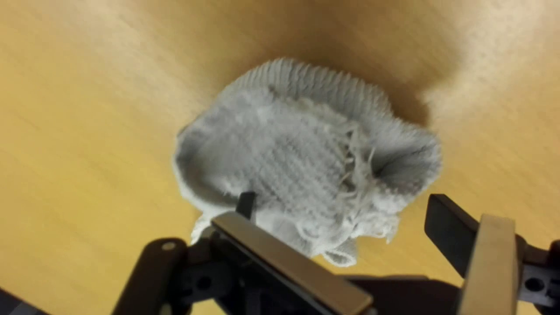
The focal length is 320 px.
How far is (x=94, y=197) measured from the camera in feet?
1.104

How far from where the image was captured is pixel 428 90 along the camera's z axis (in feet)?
0.625

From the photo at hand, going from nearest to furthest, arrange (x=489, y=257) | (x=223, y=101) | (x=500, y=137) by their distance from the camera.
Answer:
(x=489, y=257)
(x=223, y=101)
(x=500, y=137)

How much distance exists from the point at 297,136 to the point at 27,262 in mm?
494

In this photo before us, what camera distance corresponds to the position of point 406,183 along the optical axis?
0.574 feet

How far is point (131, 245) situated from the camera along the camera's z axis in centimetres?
37.0

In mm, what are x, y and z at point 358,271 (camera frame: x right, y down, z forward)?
(73, 107, 304)

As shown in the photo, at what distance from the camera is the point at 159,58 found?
225mm

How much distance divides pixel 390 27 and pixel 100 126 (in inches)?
9.53

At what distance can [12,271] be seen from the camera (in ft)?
1.573

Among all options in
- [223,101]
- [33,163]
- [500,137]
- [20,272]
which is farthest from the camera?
[20,272]

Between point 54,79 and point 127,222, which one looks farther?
point 127,222

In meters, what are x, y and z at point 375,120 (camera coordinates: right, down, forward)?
(0.051, -0.021, 0.174)

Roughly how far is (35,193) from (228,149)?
12.34 inches

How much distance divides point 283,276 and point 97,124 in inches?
10.10

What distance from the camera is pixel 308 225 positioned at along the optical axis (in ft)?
0.569

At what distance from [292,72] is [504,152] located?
14.3 centimetres

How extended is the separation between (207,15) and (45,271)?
459 millimetres

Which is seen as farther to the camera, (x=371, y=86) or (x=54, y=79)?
(x=54, y=79)

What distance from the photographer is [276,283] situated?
0.084 metres

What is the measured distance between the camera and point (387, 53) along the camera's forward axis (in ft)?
0.604

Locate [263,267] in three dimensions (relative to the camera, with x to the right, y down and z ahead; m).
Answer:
(-0.005, 0.030, 0.088)
